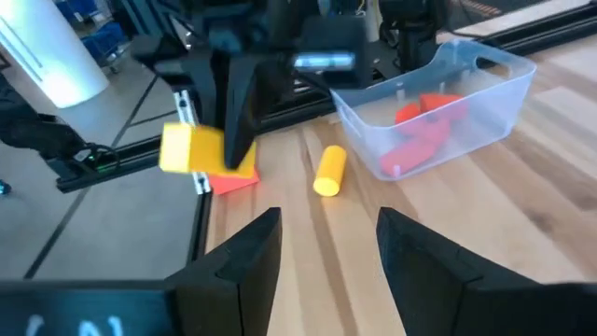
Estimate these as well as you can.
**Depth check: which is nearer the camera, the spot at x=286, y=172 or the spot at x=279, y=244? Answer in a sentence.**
The closer one is the spot at x=279, y=244.

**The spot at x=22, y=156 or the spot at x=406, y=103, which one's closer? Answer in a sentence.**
The nearer one is the spot at x=406, y=103.

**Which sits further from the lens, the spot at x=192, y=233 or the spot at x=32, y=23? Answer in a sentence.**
The spot at x=32, y=23 is further away.

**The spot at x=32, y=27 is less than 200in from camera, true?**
yes

